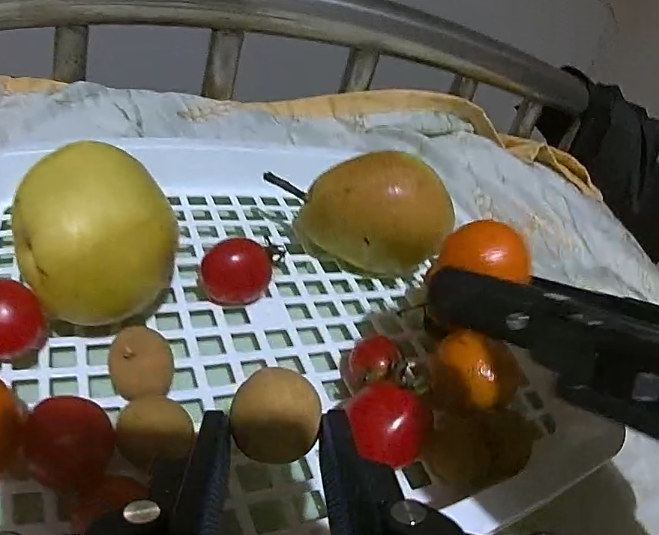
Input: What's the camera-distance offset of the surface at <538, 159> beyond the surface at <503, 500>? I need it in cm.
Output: around 40.2 cm
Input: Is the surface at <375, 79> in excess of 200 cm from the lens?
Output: no
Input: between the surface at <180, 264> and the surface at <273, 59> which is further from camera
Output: the surface at <273, 59>
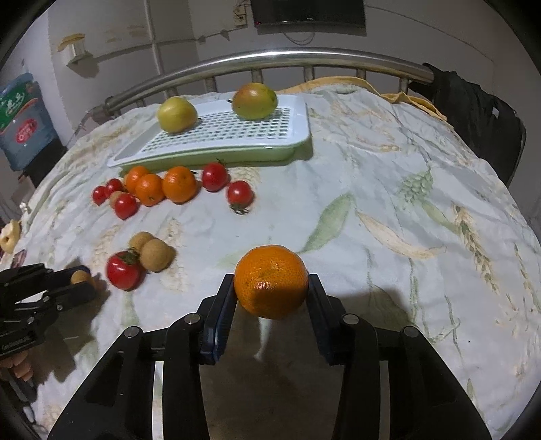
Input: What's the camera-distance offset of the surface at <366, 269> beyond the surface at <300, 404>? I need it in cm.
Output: around 5.5 cm
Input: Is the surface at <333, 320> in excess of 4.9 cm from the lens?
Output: yes
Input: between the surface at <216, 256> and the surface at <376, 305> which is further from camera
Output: the surface at <216, 256>
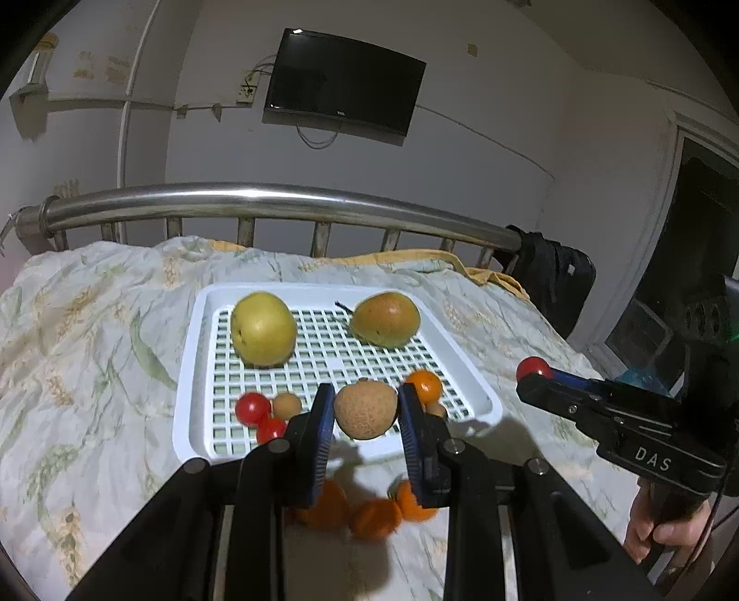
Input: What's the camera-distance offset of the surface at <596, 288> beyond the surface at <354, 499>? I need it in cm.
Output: around 138.2 cm
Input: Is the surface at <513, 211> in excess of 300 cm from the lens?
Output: no
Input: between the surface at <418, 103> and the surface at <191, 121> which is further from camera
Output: the surface at <418, 103>
